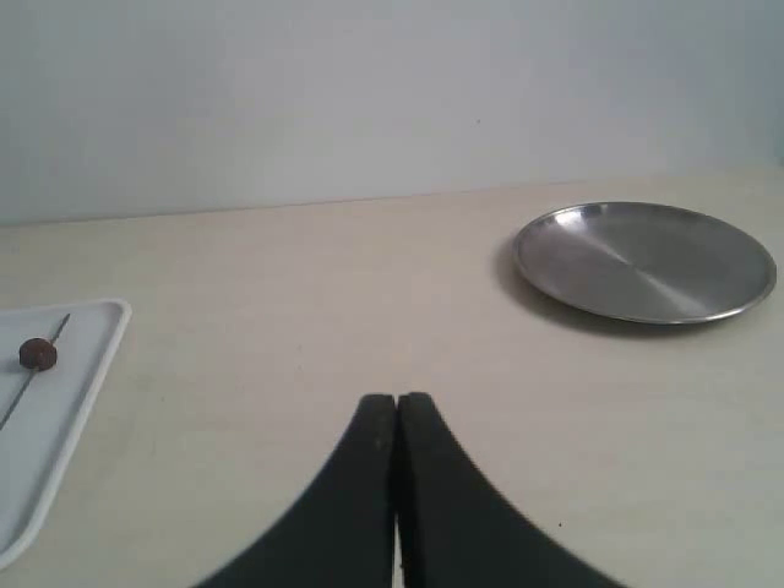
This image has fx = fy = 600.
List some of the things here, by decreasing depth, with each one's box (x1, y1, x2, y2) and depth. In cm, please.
1. round silver metal tray: [513, 202, 777, 325], 53.4 cm
2. small brown ball: [18, 338, 58, 371], 43.8 cm
3. white plastic tray: [0, 300, 131, 570], 38.2 cm

